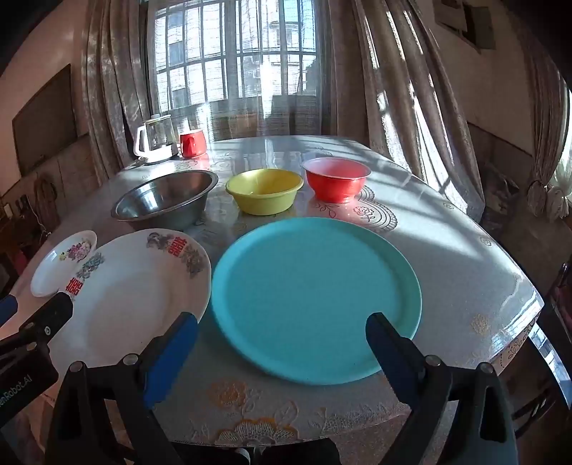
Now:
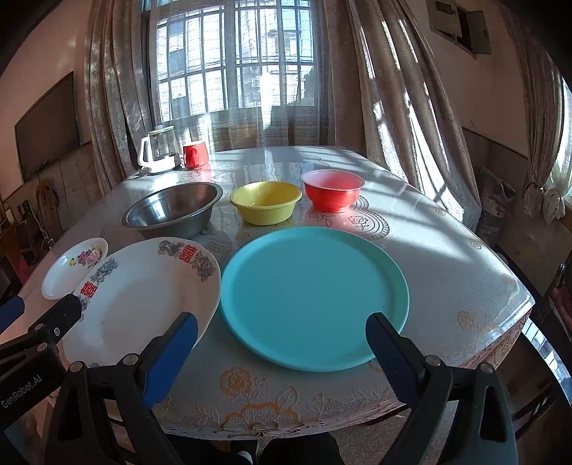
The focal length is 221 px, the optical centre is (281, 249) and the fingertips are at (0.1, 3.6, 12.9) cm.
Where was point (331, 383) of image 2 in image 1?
[335, 398]
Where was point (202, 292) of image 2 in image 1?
[192, 290]
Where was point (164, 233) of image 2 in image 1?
[154, 224]
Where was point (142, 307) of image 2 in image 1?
[129, 306]
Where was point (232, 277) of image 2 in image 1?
[226, 272]
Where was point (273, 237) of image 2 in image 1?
[272, 228]
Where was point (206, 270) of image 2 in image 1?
[196, 265]
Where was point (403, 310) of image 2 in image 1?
[415, 313]
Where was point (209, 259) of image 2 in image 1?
[199, 253]
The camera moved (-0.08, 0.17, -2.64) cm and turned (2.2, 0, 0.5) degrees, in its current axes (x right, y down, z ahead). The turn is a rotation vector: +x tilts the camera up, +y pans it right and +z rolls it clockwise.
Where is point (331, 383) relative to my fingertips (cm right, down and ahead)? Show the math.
In image 1: (335, 398)
Lens distortion: too large to triangulate
Depth by eye ≈ 15.0 cm
Right of the camera ≈ 4.0 cm
Down from the camera ≈ 10.8 cm
Offset = (right, down, depth) − fingertips = (4.0, 10.8, 15.0) − (0.1, 3.6, 12.9) = (3.9, 7.2, 2.1) cm
Would closing now pinch that exact spot? no
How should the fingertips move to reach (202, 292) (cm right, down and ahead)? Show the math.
In image 1: (192, 290)
Lens distortion: too large to triangulate
Depth by eye ≈ 19.7 cm
Right of the camera ≈ -7.4 cm
Down from the camera ≈ 4.1 cm
Offset = (right, down, depth) − fingertips = (-7.4, 4.1, 19.7) − (0.1, 3.6, 12.9) = (-7.5, 0.5, 6.8) cm
Would closing now pinch that exact spot? no
